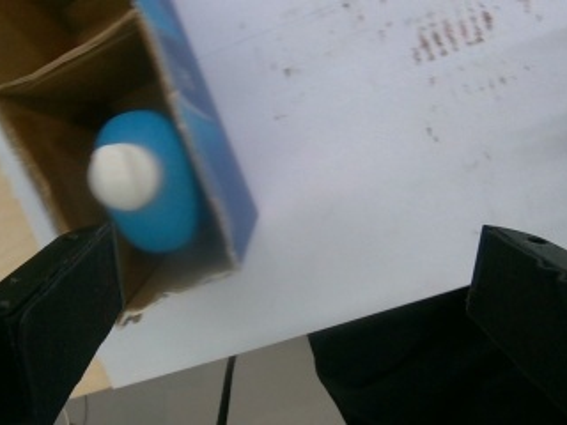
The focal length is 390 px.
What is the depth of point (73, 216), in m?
0.244
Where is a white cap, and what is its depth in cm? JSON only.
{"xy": [123, 169], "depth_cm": 18.8}
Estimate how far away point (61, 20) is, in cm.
34.1
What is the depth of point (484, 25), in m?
0.340
